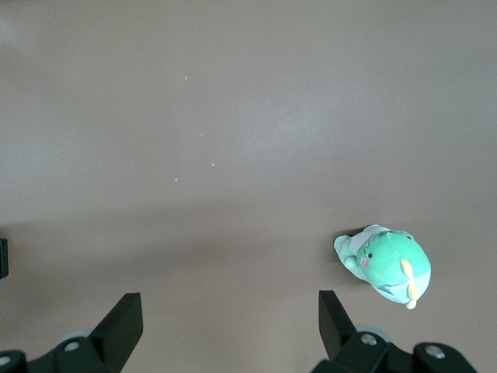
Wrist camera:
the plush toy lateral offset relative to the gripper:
Right 0.217 metres
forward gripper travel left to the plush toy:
0.278 metres
